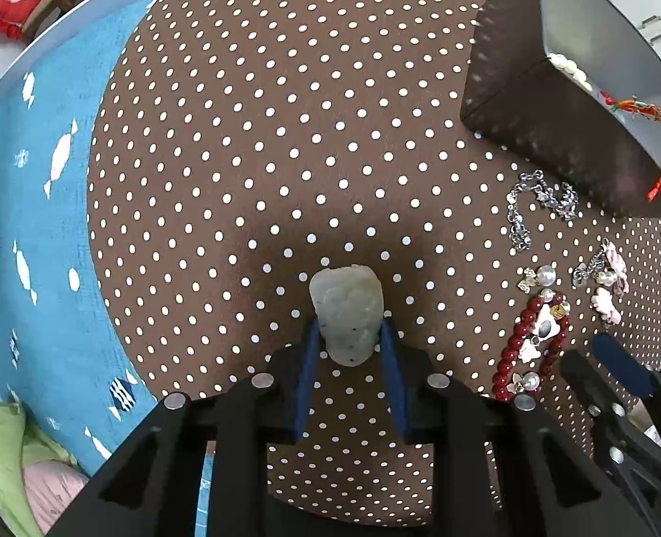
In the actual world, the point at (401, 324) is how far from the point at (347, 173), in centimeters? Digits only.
9.2
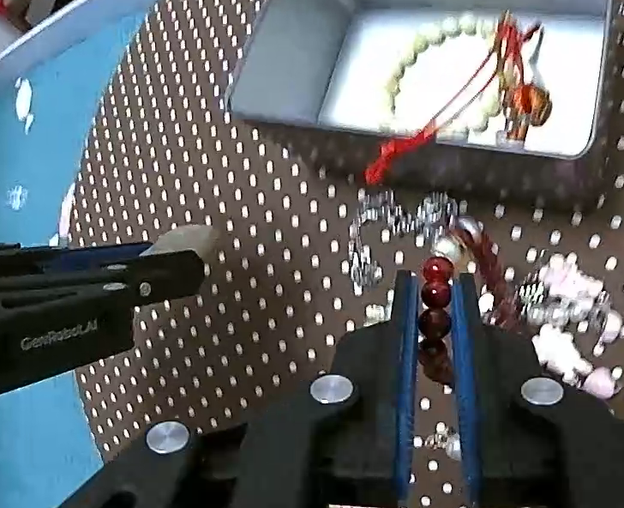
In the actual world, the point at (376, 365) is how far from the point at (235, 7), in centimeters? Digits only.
27.4
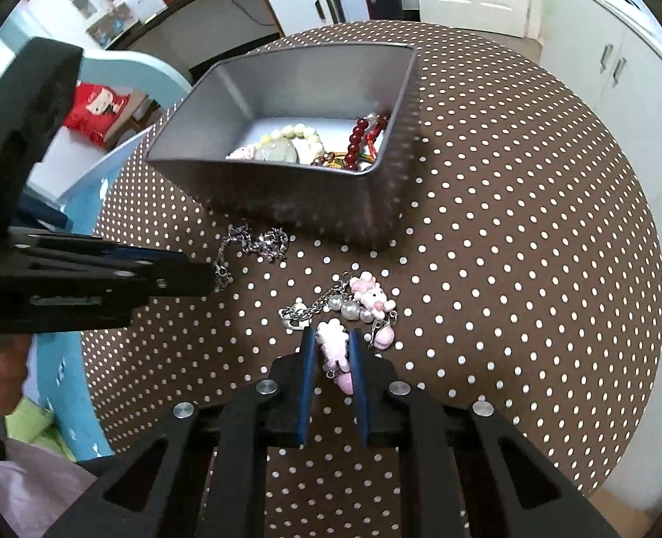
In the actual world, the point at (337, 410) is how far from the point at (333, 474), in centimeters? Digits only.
3.9
